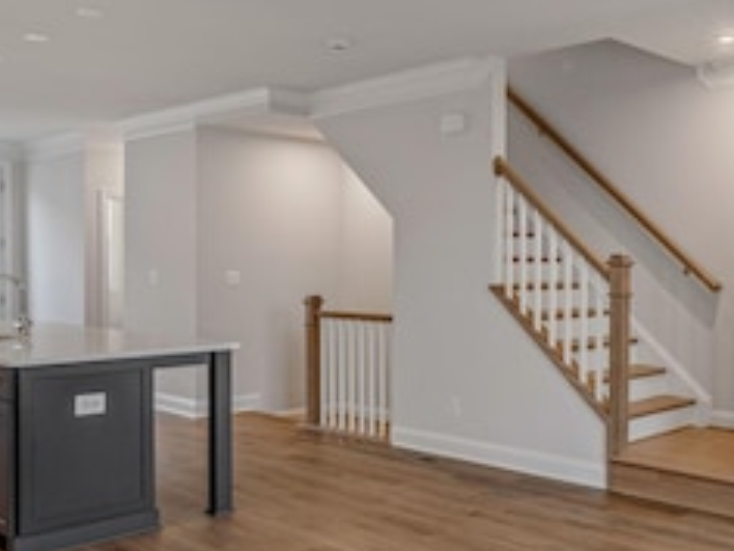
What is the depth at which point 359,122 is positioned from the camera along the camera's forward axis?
6.72 meters

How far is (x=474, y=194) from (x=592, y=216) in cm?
113

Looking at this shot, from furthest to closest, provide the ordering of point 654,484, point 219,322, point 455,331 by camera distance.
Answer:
point 219,322 > point 455,331 > point 654,484

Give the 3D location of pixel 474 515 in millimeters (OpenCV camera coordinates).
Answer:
(569, 1236, 4520)

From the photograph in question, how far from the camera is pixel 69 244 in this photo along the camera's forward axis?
9883mm

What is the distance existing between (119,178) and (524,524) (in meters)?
6.71

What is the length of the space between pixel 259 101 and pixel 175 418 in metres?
2.75

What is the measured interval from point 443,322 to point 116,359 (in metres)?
2.27

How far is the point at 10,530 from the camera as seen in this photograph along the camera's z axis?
14.0 feet

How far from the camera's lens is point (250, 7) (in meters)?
4.90

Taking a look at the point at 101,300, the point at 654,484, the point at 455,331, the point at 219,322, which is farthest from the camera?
the point at 101,300

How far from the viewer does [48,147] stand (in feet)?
33.3

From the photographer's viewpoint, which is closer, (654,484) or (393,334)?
(654,484)

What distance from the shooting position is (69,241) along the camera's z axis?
32.4 ft

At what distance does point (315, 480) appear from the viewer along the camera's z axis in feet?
17.9

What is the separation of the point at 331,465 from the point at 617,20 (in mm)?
3257

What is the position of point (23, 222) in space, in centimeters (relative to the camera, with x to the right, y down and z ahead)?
(-344, -53, 1061)

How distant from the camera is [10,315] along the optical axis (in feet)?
33.8

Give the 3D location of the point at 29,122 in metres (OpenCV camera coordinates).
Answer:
(-2.90, -1.36, 9.15)

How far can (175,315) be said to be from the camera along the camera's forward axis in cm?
809

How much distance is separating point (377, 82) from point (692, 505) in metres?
3.67

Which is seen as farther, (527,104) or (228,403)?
(527,104)

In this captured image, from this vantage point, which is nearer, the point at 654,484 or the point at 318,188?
the point at 654,484
